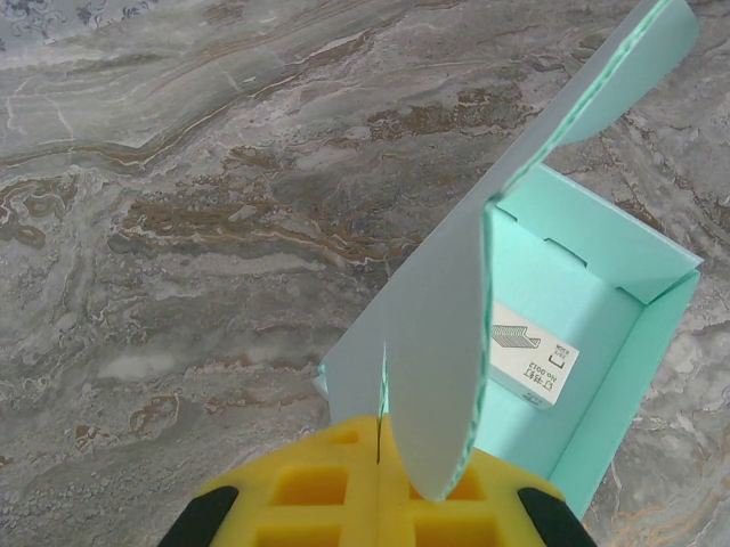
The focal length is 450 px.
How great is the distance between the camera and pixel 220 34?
331 mm

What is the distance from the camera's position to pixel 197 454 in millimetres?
192

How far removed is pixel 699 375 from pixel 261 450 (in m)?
0.220

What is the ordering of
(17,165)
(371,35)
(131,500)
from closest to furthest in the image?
1. (131,500)
2. (17,165)
3. (371,35)

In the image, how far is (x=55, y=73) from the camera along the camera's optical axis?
29.8 cm

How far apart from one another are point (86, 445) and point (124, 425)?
0.016 meters

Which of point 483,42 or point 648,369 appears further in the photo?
point 483,42

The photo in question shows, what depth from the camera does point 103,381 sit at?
20.4cm

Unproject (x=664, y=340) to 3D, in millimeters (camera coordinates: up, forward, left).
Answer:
(-30, 201, -133)

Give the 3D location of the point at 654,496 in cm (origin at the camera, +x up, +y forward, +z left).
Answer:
(-9.9, 19.7, -12.6)

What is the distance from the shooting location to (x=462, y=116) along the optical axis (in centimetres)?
30.7

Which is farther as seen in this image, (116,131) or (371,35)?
(371,35)

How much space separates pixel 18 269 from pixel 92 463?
0.365 ft

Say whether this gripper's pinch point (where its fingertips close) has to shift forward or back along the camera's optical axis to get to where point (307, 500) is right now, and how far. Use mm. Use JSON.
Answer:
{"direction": "back", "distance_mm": 24}

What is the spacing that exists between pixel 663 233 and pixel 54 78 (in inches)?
15.96

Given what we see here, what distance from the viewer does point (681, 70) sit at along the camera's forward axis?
0.353 meters

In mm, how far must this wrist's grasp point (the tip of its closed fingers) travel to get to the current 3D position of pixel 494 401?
133

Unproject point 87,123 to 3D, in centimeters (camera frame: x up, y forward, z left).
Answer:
(9.5, 27.8, 17.8)

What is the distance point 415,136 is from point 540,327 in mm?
151

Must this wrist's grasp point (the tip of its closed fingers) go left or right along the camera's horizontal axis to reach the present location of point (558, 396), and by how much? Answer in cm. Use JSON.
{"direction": "right", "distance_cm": 8.9}

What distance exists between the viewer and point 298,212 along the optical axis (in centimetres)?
25.8

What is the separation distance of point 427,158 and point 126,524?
24.5 centimetres

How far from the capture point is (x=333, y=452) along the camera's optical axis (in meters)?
0.073

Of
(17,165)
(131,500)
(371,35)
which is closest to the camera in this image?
(131,500)

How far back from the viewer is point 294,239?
0.815 ft

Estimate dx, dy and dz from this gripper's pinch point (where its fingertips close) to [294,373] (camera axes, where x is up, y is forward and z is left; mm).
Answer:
(-12, 119, 37)
